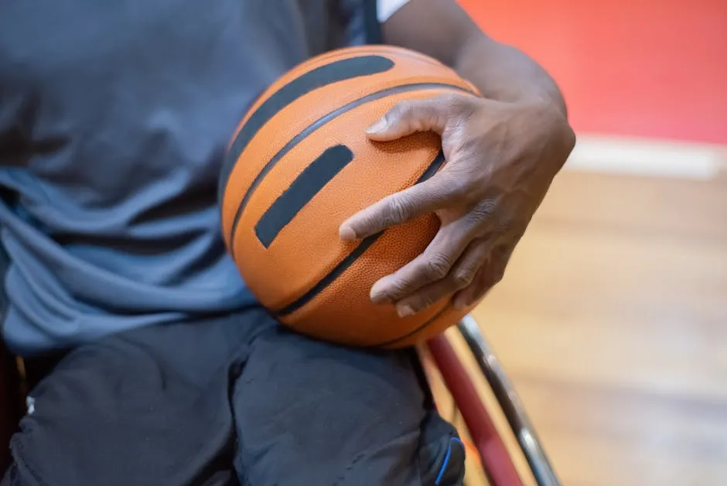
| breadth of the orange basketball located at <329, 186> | 23.2 centimeters |
